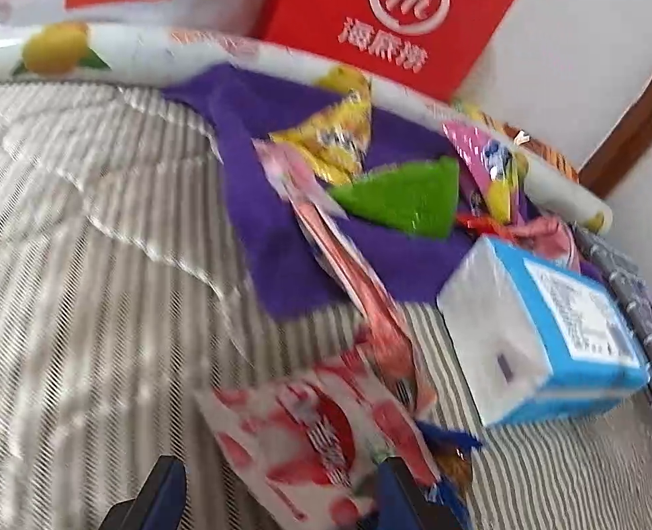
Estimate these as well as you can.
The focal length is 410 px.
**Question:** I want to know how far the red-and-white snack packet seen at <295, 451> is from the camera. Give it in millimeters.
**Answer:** ~129 millimeters

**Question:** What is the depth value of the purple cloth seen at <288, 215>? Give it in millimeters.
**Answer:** ~180 millimeters

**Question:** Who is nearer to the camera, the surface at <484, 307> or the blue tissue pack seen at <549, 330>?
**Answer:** The blue tissue pack seen at <549, 330>

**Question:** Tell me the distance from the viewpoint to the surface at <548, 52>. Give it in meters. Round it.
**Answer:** ~0.54 meters

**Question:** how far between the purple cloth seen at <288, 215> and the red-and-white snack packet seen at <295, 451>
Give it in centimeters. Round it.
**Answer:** ~10 centimeters

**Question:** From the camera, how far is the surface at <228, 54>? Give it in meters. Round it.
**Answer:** ~0.31 meters

